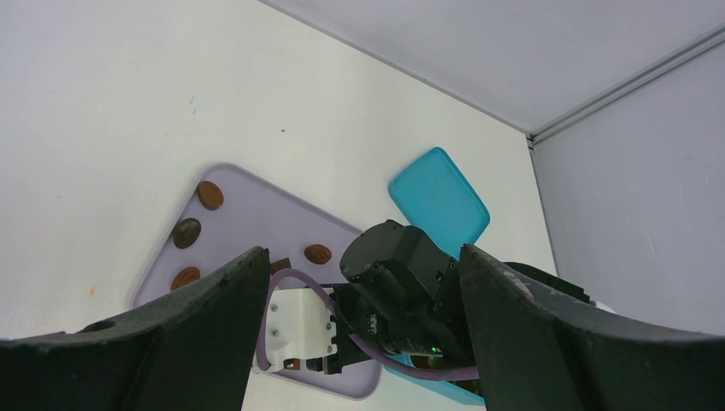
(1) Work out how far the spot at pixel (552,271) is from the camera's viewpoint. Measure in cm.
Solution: 81.4 centimeters
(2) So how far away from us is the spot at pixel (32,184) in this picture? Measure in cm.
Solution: 35.9 centimeters
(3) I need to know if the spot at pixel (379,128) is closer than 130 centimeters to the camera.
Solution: yes
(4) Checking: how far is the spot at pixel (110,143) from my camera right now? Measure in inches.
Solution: 16.2 inches
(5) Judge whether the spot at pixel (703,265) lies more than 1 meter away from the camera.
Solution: no
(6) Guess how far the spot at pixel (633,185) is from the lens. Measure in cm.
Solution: 79.8 centimeters
